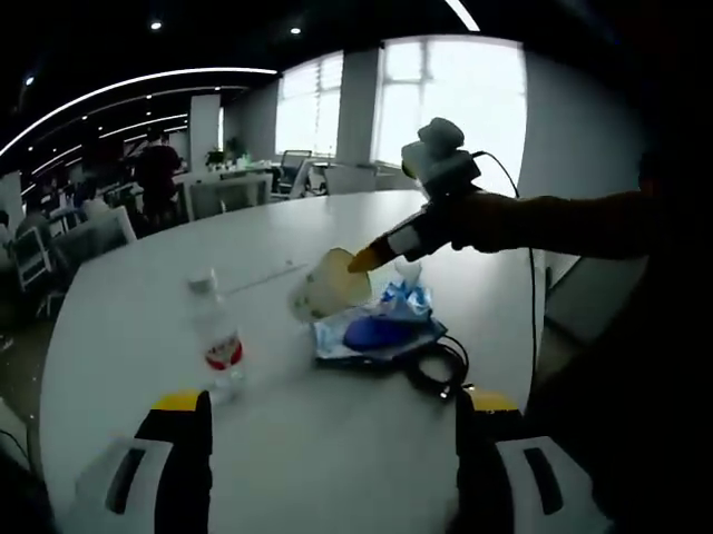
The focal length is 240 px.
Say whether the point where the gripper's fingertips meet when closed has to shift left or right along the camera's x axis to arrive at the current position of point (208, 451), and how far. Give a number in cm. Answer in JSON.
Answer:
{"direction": "left", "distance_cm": 5.3}

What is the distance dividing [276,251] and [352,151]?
291.8 centimetres

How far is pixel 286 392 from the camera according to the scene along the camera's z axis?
284 mm

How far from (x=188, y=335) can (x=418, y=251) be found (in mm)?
398

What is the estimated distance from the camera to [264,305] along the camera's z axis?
426 mm

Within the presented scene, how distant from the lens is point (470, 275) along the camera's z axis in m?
0.56

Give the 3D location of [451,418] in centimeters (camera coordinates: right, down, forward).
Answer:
(13.3, 18.2, 25.1)

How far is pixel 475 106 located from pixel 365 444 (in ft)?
8.75

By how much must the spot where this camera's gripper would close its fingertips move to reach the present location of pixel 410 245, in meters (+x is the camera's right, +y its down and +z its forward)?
(0.056, -0.081, 0.078)

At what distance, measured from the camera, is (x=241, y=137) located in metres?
4.51

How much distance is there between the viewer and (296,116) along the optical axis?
343.9 centimetres

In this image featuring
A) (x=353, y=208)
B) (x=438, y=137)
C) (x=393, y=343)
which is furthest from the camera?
(x=353, y=208)

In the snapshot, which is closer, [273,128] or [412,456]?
[412,456]

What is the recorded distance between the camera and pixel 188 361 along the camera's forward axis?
300 millimetres

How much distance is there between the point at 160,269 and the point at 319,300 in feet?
1.91

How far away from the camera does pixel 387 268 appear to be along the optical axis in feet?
1.80

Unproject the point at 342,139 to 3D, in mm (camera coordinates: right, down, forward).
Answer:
(-109, -2008, 2947)

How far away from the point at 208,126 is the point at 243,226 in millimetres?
5086

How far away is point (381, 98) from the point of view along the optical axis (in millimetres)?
2339

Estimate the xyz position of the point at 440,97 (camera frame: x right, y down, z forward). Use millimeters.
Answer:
(974, -1972, 1834)

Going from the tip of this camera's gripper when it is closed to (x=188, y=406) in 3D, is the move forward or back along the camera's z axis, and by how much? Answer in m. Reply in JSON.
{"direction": "back", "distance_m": 0.052}

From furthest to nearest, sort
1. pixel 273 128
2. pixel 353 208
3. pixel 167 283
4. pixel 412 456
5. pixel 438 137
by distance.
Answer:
pixel 273 128
pixel 353 208
pixel 167 283
pixel 412 456
pixel 438 137

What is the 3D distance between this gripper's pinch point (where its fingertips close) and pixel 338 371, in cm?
21.0

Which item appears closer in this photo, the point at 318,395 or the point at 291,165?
the point at 318,395

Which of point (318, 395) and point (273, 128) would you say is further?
point (273, 128)

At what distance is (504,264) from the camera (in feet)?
2.06

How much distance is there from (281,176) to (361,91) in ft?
5.48
